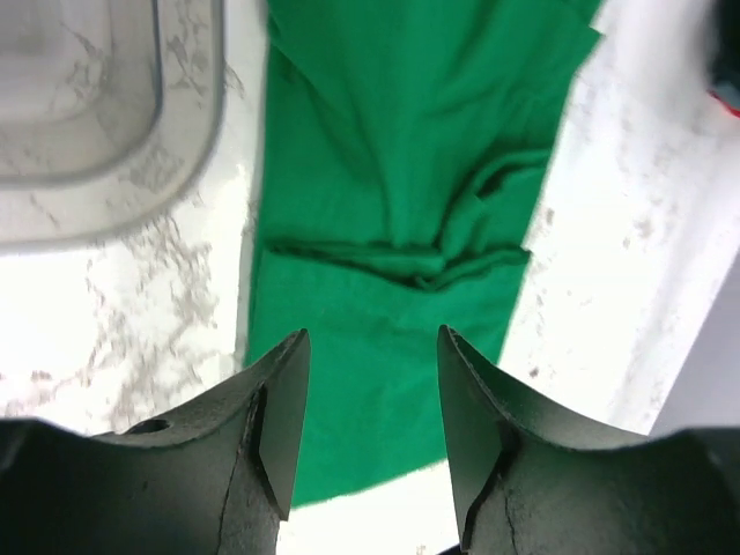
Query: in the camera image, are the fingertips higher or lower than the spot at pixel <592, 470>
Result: higher
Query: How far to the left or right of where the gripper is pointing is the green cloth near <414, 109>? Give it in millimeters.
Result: right: 22
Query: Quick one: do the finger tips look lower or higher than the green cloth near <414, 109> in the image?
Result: lower
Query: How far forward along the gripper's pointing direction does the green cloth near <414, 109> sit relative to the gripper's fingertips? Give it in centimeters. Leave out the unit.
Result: 14.1
